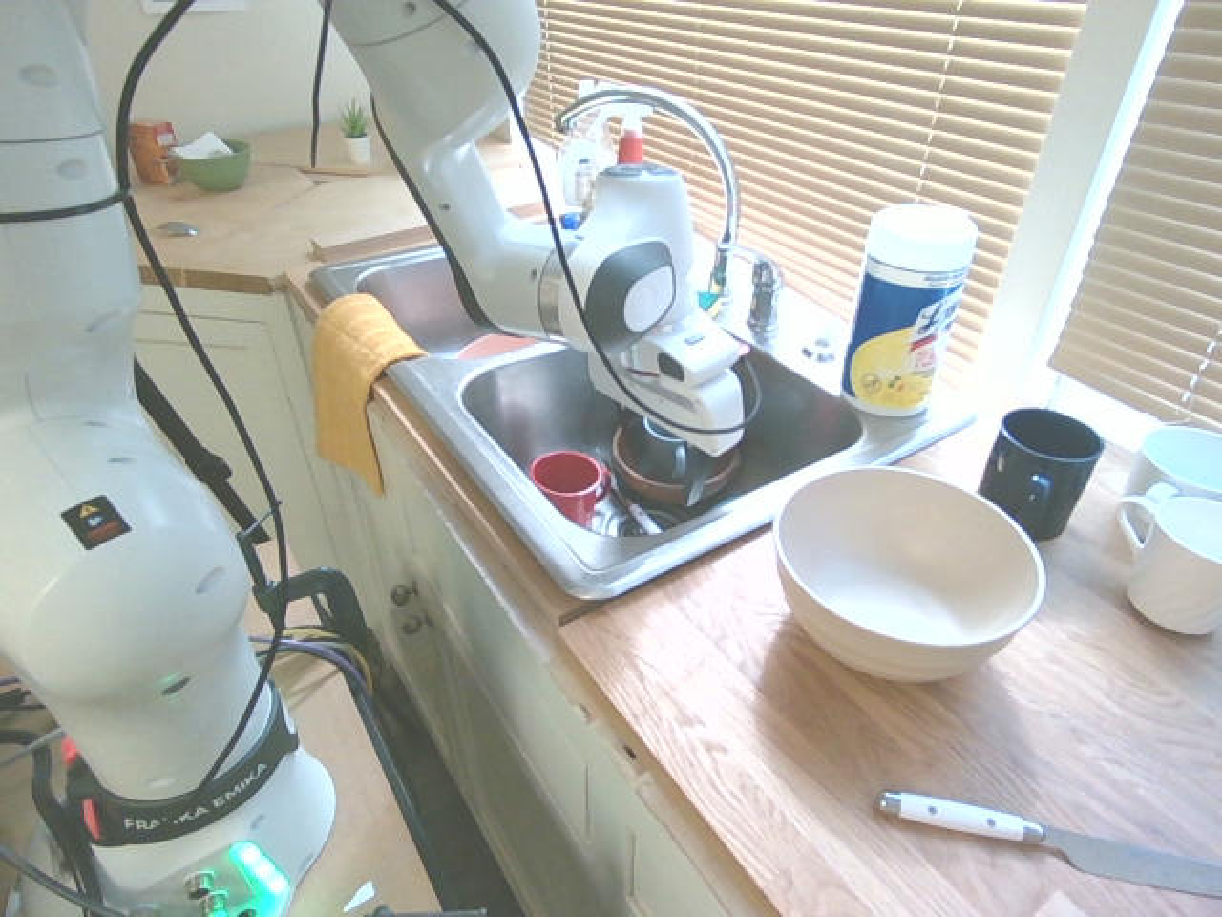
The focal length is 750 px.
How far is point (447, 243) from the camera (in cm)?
59.4
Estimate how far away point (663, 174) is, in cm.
60.6
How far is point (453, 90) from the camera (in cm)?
41.2
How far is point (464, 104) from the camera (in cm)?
42.1
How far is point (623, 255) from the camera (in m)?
0.571
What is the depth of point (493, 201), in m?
0.602
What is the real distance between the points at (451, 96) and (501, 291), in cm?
20.7
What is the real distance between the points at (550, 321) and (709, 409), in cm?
16.9
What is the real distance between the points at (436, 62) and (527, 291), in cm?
21.6
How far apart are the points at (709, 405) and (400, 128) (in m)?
0.339
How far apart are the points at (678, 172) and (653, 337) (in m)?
0.140
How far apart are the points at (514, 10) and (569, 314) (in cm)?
22.2
